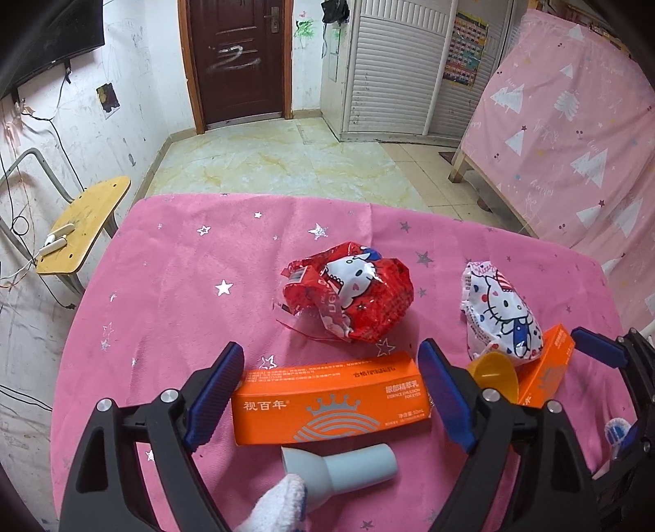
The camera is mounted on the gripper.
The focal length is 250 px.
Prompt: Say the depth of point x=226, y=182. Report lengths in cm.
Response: I'd say 138 cm.

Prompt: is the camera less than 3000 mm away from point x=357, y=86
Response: yes

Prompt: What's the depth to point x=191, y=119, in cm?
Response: About 167 cm.

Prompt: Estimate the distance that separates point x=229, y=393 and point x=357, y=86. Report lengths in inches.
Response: Just about 73 in.

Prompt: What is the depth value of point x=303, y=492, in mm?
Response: Maybe 66 mm.

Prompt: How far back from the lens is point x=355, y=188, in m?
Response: 1.39 m, roughly.

